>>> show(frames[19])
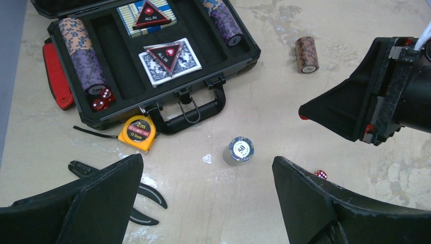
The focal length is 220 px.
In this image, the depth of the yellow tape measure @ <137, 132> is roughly 37.6 cm.
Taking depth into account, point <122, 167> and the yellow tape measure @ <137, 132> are 27.5 cm apart.
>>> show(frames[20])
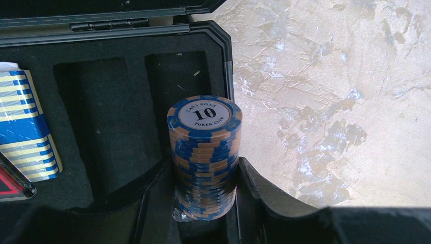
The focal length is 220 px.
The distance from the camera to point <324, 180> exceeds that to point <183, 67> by 11.0 cm.
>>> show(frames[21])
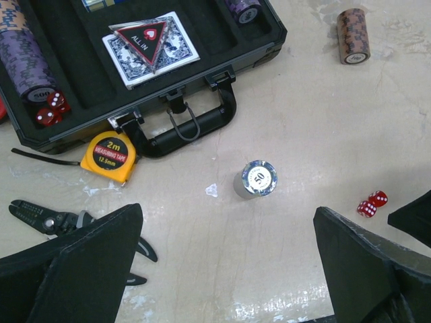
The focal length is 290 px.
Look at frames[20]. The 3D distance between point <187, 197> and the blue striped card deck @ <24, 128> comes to 10.1 cm.
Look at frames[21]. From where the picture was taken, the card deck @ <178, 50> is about 34.2 cm away.
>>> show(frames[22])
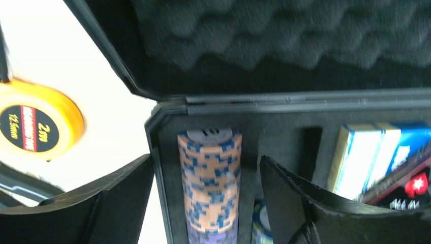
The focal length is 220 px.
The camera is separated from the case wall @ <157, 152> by 13.6 cm.
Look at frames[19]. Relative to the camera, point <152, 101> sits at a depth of 36.3 cm.
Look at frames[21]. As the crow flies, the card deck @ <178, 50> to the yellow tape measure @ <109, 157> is 14.9 cm.
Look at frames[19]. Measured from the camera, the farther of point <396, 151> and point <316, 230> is point <396, 151>.
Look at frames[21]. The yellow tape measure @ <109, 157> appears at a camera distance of 35.5 cm.
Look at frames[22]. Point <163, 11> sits 9.5 cm from the camera.
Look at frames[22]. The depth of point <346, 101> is 12.7 cm.
